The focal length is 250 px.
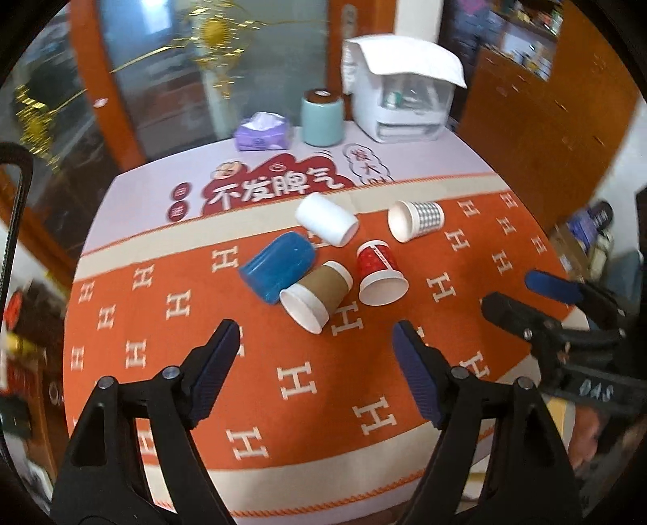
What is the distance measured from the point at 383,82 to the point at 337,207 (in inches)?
14.25

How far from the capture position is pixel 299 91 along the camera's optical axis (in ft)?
2.110

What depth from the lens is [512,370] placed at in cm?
29.2

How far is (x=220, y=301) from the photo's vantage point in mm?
370

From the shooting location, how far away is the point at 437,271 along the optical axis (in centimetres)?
40.2

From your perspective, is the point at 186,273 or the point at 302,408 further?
the point at 186,273

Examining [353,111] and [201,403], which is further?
[353,111]

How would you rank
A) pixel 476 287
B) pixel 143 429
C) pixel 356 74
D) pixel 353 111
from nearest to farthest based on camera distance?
pixel 143 429
pixel 476 287
pixel 356 74
pixel 353 111

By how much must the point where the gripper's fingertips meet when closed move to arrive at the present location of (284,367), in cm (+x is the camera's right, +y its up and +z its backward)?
(-4.5, -12.1, -18.6)

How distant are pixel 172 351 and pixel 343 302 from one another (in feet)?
0.924

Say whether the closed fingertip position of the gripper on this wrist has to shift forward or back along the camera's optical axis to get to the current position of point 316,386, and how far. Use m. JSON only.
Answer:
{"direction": "forward", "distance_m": 0.172}

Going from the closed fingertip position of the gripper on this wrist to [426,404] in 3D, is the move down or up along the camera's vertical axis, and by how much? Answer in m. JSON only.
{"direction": "down", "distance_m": 0.020}

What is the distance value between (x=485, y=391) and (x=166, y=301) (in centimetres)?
43.9

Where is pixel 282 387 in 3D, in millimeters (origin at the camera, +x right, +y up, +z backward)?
(-48, -180, -301)

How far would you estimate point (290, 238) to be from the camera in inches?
14.52

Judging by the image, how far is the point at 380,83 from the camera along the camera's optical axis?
47.7 centimetres

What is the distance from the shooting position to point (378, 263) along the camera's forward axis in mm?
339

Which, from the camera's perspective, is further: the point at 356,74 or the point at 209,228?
the point at 356,74

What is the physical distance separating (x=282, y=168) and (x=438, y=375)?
1.832ft

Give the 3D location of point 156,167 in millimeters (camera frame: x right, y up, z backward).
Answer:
(-478, 259, -591)

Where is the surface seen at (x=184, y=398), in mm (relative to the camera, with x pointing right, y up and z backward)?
(-47, -50, -67)

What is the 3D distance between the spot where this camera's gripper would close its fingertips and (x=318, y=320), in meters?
0.181

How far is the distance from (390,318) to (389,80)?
1.777 ft

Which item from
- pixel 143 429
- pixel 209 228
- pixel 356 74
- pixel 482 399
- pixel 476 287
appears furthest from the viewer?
pixel 356 74

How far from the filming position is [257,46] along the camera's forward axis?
48.3 cm

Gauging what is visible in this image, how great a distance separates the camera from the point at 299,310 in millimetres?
325

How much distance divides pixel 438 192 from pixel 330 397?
0.487 metres
